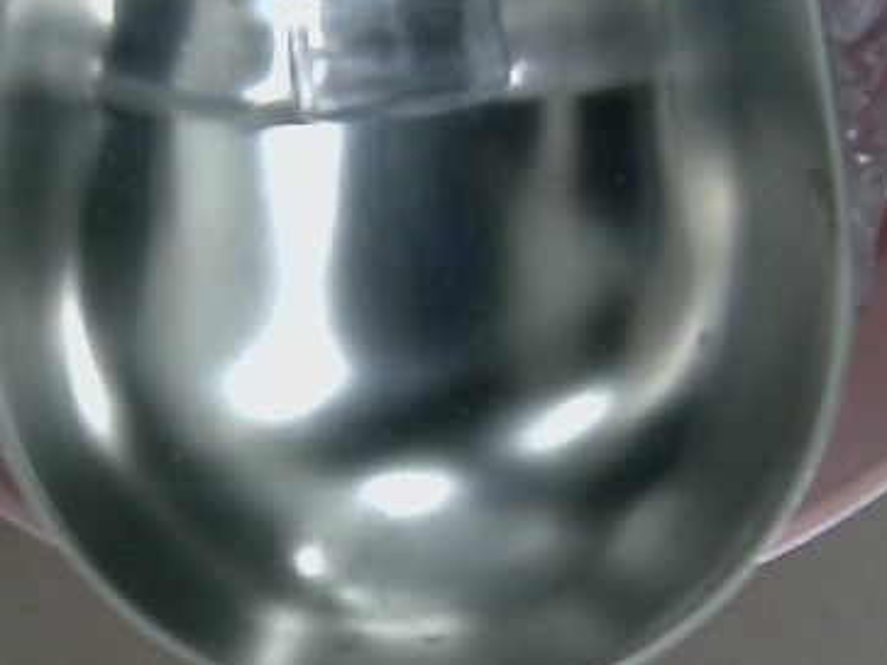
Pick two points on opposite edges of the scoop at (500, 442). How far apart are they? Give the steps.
Actual size ≈ 9.0 cm
Endpoints: (1, 442), (822, 442)
Apparent size = 822 - 1 = 821 px
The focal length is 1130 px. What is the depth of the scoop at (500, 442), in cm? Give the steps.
Depth = focal length × actual size / apparent size = 1130 × 9.0 / 821 = 12.4 cm
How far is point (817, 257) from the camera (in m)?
0.127
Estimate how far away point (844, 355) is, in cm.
12.6
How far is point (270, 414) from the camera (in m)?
0.130
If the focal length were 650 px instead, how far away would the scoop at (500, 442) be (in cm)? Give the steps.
Depth = focal length × actual size / apparent size = 650 × 9.0 / 821 = 7.1 cm
